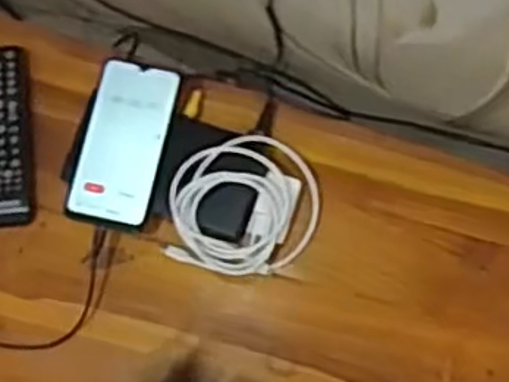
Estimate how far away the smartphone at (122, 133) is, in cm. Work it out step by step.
Opposite edges: (141, 63), (99, 223)
Real span parallel to the image plane ≈ 14.8 cm
Span in pixels = √((141 - 99)² + (223 - 63)²) = 165 px
Focal length ≈ 890 px
Distance = focal length × real span / span in pixels = 890 × 14.8 / 165 = 79.8 cm
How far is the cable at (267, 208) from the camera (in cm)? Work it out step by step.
Opposite edges: (168, 205), (321, 205)
Real span parallel to the image plane ≈ 14.0 cm
Span in pixels = 321 - 168 = 153 px
Distance = focal length × real span / span in pixels = 890 × 14.0 / 153 = 81.4 cm
